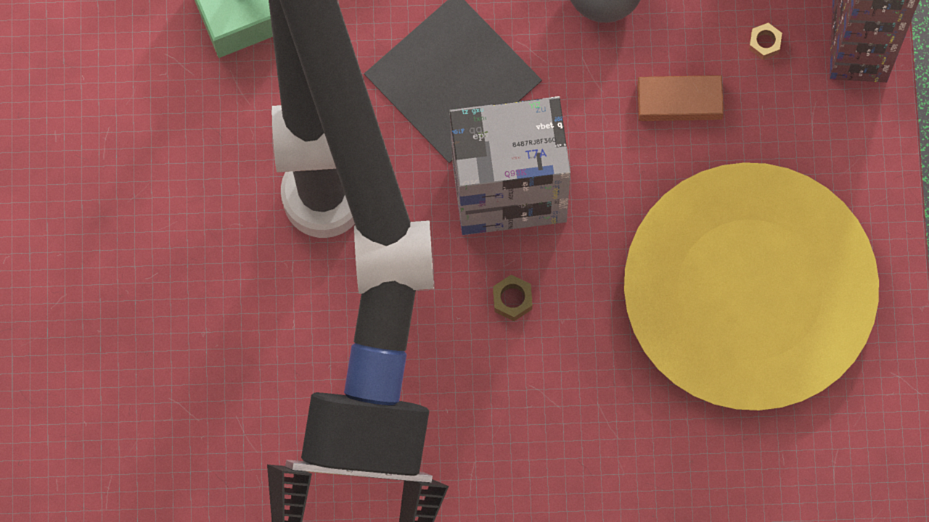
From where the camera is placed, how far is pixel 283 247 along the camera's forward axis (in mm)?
2762

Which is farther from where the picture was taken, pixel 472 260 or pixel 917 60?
pixel 917 60

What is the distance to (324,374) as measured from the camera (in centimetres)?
273.5

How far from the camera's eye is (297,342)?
274.2 centimetres

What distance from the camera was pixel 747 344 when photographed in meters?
2.733

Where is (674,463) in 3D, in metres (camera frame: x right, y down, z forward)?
(0.176, 0.170, 2.713)

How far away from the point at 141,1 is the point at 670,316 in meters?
0.537

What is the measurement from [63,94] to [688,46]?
543 millimetres

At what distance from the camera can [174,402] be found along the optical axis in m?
2.731

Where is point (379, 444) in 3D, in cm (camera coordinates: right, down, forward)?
(-6.6, 14.2, 249.2)

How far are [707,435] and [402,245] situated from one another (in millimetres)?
384

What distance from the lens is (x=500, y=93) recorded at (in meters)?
2.789

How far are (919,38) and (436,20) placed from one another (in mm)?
1017

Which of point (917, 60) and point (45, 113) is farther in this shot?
point (917, 60)

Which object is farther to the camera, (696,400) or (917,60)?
(917,60)

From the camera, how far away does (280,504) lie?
8.116 ft

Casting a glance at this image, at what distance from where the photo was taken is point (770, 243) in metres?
2.753

